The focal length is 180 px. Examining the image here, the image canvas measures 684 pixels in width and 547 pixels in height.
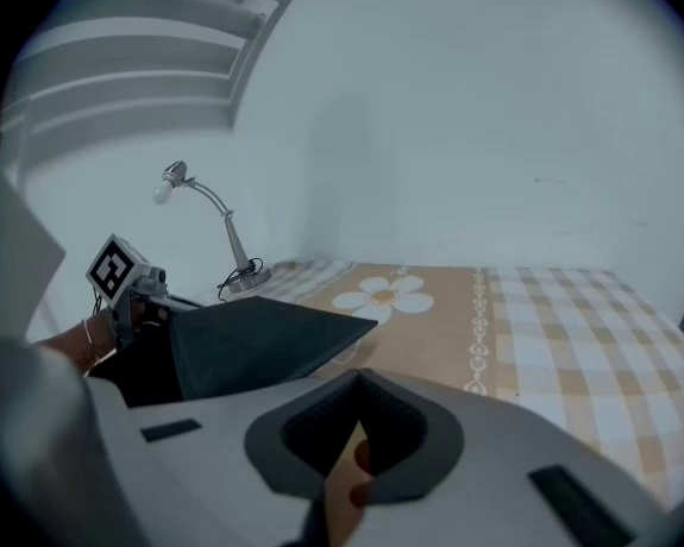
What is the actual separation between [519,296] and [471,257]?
16.1 centimetres

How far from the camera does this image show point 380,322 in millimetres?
236

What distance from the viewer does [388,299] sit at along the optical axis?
0.961 ft

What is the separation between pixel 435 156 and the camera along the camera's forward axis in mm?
309

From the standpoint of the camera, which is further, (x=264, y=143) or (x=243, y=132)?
(x=243, y=132)

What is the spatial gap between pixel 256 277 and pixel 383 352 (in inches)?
19.77

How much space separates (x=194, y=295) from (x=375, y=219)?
2.486 feet

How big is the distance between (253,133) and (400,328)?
866 millimetres

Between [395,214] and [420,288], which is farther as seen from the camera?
[395,214]

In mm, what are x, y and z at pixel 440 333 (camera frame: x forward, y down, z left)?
(185, 71, -115)

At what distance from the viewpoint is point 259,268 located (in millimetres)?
602

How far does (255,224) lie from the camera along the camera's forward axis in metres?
0.792

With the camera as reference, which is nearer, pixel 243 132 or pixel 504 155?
pixel 504 155

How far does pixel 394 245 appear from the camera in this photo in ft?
1.452

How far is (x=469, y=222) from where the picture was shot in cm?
31.8

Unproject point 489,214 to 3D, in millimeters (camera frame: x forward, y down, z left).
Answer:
(288, -124, -298)

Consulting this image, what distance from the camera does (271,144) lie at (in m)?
0.561
